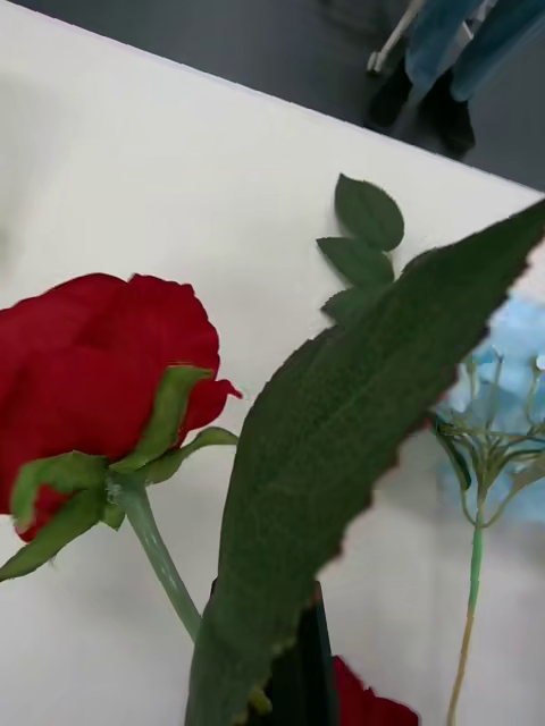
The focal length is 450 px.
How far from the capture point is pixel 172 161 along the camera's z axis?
0.309 m

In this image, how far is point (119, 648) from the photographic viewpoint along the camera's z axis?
0.212 metres

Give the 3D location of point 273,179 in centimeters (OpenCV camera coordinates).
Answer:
(0.2, -13.5, 32.6)

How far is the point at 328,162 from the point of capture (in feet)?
1.132

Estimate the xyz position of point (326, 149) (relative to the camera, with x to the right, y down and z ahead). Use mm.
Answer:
(44, -169, 350)

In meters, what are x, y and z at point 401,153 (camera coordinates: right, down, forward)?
(0.109, -0.175, 0.368)

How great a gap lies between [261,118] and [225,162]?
0.056m

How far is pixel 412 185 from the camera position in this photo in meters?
0.360

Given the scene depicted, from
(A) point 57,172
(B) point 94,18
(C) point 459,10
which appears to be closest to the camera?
(A) point 57,172

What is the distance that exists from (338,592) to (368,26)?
1.959 meters

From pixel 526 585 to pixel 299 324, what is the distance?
216 millimetres

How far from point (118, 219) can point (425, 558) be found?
0.283 meters

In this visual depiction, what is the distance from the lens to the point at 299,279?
30.4 centimetres

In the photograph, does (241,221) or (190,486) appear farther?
(241,221)

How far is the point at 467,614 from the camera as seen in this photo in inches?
10.14

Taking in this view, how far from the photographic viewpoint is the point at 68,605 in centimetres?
21.2

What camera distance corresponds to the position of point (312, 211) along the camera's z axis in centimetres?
32.6

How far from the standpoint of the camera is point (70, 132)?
0.297m

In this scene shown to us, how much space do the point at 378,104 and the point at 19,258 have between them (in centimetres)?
152.2

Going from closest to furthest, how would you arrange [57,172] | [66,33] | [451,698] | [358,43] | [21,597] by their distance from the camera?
1. [21,597]
2. [451,698]
3. [57,172]
4. [66,33]
5. [358,43]

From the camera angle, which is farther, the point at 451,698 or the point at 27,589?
the point at 451,698

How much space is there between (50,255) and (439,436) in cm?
26.6

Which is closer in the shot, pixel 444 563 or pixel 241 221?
pixel 444 563
